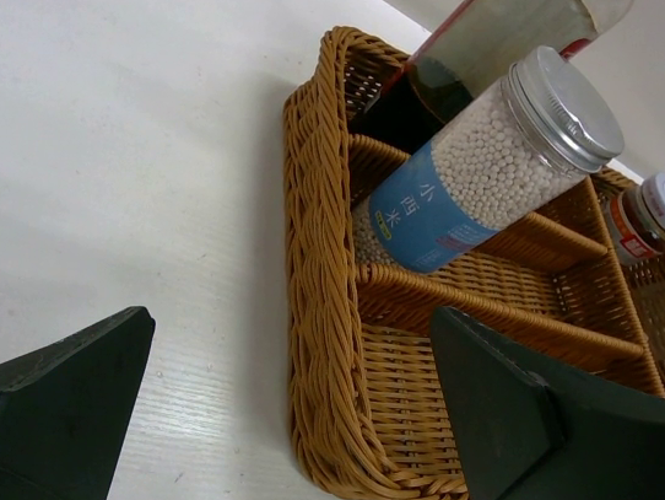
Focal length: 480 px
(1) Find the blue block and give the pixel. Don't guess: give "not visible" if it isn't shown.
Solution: not visible
(2) Where in the image can you see the wicker tray? Don't guess: give "not visible" if it isn't shown.
Solution: [318, 270]
